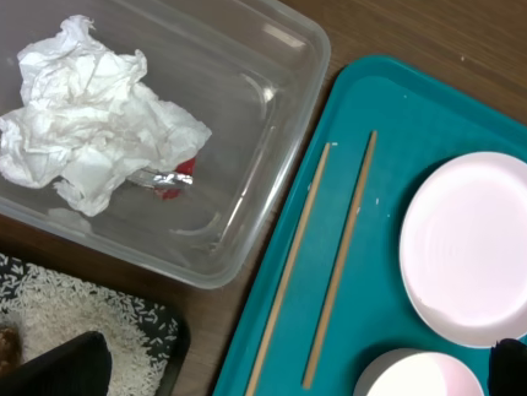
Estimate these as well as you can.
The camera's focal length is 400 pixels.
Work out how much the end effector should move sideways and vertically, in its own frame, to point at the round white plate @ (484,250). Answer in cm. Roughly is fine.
18 cm to the right, then 14 cm down

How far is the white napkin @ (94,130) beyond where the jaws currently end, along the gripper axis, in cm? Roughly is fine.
19 cm

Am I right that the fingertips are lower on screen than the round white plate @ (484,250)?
yes

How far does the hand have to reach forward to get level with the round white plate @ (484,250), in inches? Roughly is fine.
11 in

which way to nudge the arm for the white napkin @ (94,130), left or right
left

